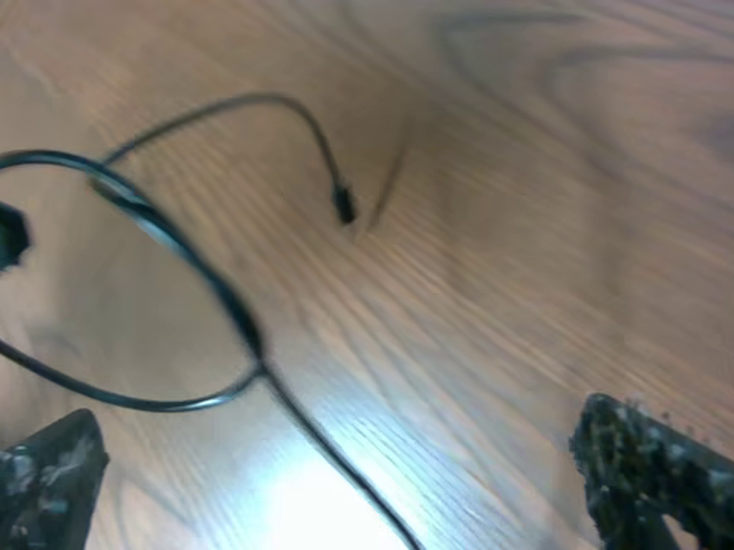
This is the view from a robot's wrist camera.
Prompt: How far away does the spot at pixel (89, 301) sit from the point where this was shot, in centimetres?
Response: roughly 49.3 cm

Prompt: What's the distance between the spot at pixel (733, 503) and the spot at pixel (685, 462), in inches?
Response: roughly 0.3 in

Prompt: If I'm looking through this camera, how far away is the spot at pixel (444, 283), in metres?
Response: roughly 0.341 m

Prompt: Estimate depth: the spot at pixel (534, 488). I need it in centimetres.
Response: roughly 29.3 cm

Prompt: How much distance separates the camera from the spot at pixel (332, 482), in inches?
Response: roughly 13.5 in

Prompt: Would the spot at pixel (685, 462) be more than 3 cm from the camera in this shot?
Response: yes

